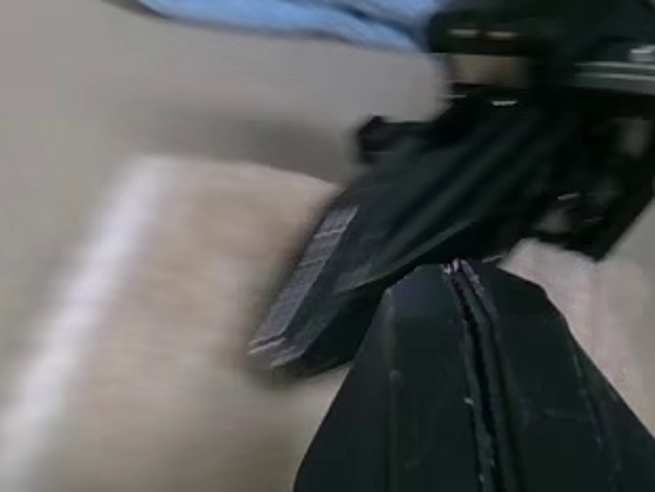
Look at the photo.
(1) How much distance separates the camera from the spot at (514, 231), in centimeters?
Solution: 16.7 centimeters
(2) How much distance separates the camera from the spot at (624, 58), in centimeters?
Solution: 16.5 centimeters
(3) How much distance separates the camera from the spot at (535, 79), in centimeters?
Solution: 16.8 centimeters
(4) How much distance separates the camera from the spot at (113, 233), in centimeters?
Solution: 22.2 centimeters
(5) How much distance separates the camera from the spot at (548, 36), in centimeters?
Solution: 16.3 centimeters
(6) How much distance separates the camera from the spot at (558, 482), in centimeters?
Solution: 6.2 centimeters
